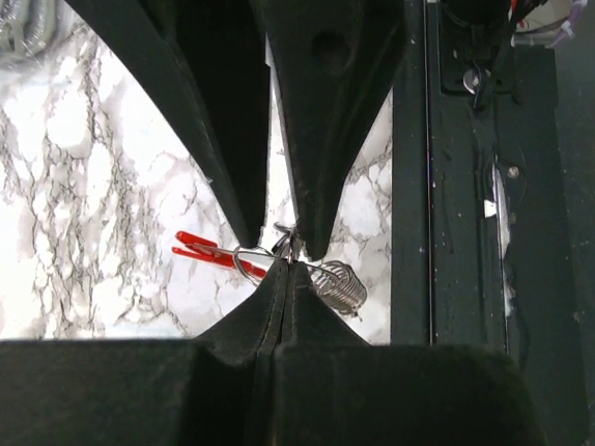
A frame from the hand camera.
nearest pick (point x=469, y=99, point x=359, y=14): Point x=359, y=14
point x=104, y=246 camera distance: 39.0 centimeters
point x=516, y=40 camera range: 40.8 centimeters
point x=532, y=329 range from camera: 34.6 centimeters
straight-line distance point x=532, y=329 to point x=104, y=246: 39.7 centimeters
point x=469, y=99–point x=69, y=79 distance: 41.8 centimeters
